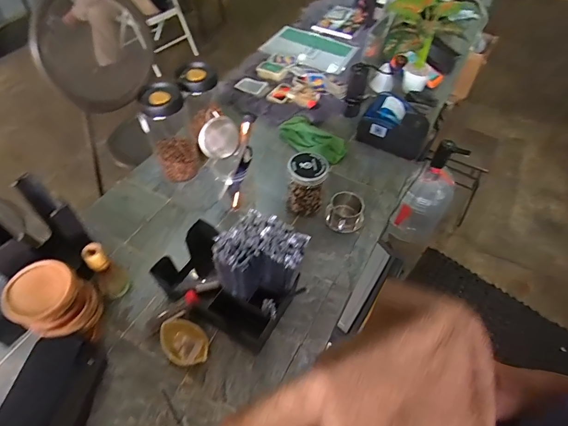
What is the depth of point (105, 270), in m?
0.64
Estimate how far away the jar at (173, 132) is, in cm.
82.8
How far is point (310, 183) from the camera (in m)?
0.76
